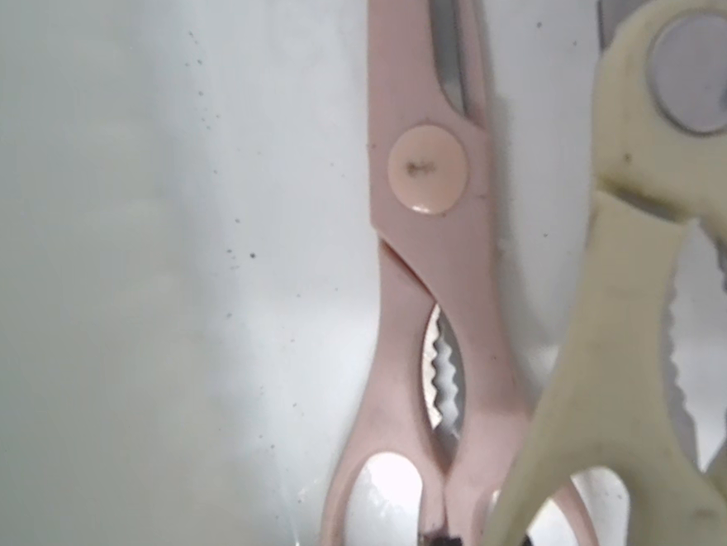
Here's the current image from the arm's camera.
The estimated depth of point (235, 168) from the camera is 5.1 inches.
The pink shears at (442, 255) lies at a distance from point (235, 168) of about 2.0 inches.
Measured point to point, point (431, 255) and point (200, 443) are 2.5 inches apart.
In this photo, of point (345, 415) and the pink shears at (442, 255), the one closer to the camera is the pink shears at (442, 255).
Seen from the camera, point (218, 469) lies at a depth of 5.2 inches.
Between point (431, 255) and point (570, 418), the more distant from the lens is point (431, 255).
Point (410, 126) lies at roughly 4.4 inches from the camera.
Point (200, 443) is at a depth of 5.1 inches.
